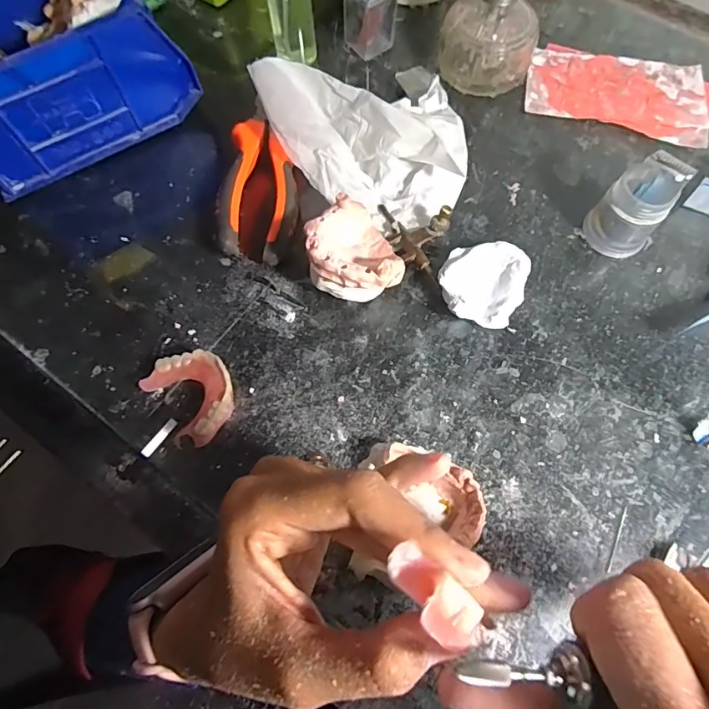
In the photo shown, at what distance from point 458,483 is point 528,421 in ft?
0.233

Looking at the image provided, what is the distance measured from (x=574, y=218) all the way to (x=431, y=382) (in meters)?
0.172

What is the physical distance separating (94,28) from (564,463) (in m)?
0.411

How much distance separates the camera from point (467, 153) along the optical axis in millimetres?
371

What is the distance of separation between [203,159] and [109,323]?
0.154 metres

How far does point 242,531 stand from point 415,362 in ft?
0.623

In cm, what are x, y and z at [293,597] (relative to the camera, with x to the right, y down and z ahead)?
(-2.0, 7.9, 15.0)

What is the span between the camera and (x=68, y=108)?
340 millimetres

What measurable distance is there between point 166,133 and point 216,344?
193 millimetres

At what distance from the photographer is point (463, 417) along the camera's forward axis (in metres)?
0.296

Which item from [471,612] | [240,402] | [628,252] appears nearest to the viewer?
[471,612]

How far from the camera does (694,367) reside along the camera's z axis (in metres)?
0.306

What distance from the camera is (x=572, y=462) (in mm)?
284

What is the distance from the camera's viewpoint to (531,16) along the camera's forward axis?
0.365 meters

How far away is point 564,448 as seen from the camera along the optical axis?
0.287 m

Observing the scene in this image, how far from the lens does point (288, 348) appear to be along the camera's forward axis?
31.7cm

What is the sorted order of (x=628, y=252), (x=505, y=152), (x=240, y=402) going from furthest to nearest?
(x=505, y=152), (x=628, y=252), (x=240, y=402)

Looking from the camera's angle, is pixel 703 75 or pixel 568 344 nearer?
pixel 568 344

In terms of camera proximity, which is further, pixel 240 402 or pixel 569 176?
pixel 569 176

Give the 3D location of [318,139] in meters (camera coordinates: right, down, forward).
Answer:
(-0.025, -0.151, 0.333)

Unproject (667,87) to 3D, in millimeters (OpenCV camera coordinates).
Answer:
(261, -222, 390)

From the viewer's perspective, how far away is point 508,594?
13.2 cm

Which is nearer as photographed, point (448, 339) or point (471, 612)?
point (471, 612)
